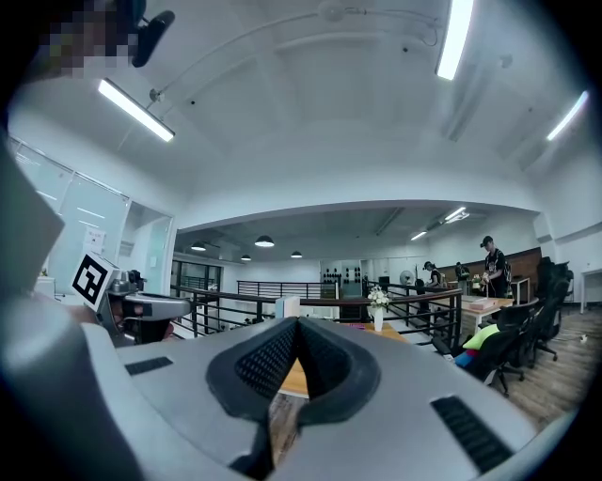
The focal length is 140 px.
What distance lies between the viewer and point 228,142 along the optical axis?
7.140 ft

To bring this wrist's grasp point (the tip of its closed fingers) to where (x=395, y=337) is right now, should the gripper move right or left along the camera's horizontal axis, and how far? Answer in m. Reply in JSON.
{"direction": "right", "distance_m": 0.750}

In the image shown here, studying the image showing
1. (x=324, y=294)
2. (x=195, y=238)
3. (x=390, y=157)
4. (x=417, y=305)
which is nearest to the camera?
(x=390, y=157)

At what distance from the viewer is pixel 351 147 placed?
184.4cm

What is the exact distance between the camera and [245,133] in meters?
2.096

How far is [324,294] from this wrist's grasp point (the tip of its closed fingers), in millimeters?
7059

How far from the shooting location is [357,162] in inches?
69.28

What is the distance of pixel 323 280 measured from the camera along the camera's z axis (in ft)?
22.768

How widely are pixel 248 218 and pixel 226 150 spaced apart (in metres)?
1.669

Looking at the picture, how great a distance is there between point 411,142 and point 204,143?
3608 millimetres

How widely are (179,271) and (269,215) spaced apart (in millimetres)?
5330

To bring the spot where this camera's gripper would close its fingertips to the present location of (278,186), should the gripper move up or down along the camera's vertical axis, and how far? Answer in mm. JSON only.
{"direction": "up", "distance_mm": 912}

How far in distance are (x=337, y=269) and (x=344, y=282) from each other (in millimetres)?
752

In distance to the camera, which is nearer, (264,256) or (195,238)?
(195,238)

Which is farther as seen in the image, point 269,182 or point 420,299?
point 269,182

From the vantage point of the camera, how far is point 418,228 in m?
4.804

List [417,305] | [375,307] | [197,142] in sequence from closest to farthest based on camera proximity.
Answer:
[375,307]
[197,142]
[417,305]

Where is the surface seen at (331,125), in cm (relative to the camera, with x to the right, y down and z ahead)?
(53.4, -206.2, 197.4)

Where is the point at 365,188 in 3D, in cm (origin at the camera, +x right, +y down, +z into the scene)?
(82.5, -72.7, 163.6)

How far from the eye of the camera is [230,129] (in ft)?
6.374

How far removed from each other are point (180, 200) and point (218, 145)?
1357 millimetres

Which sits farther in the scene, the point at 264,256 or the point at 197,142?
the point at 264,256

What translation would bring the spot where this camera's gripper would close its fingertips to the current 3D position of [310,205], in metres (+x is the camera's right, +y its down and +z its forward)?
(0.140, -0.563, 1.645)

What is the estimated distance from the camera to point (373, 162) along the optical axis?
170.2 cm

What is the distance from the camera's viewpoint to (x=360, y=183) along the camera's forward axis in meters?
1.668

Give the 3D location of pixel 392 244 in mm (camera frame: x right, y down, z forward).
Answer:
(3935, -36, 5431)

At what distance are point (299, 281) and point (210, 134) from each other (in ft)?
21.241
